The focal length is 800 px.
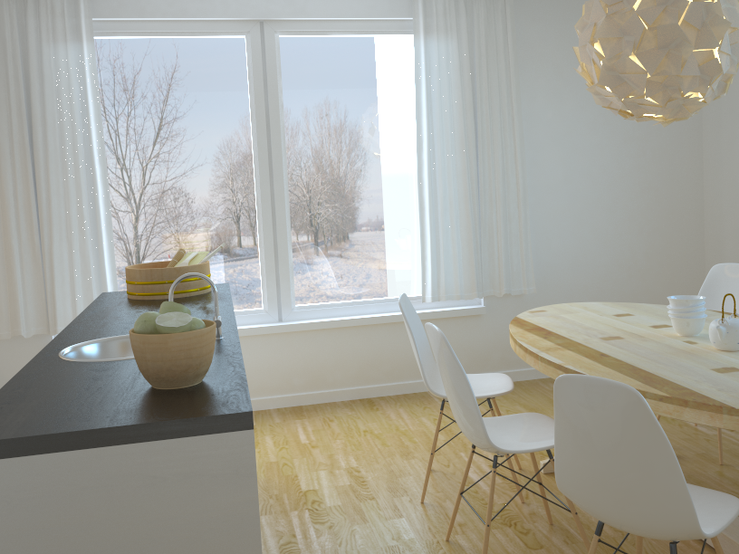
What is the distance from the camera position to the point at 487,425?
122 inches

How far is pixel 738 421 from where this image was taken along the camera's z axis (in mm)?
2256

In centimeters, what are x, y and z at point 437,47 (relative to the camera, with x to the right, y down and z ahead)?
(44, -148, 509)

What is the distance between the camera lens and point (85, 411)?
180cm

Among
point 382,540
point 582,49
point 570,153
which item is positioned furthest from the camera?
point 570,153

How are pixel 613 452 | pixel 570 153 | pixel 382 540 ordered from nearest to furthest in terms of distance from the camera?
pixel 613 452
pixel 382 540
pixel 570 153

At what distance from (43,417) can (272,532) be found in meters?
1.79

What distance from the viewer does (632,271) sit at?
561 cm

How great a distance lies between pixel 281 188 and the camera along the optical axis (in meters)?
5.14

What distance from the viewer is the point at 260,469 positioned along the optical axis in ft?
13.5

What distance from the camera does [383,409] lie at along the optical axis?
5.04 meters

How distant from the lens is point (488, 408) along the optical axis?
194 inches

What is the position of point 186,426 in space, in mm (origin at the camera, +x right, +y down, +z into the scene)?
(-380, 311, 1698)

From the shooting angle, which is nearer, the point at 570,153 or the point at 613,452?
the point at 613,452

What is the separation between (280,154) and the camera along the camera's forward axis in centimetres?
512

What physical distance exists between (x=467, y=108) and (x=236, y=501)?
389 centimetres

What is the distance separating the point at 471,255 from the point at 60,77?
2.72 meters

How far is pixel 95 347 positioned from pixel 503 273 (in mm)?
3192

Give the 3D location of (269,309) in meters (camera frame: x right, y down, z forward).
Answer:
(-0.64, 0.21, 5.21)

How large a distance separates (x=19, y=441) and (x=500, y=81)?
4.23m

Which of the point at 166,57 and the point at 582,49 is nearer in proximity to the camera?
the point at 582,49

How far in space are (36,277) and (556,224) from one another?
332 cm

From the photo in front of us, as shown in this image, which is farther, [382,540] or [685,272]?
[685,272]
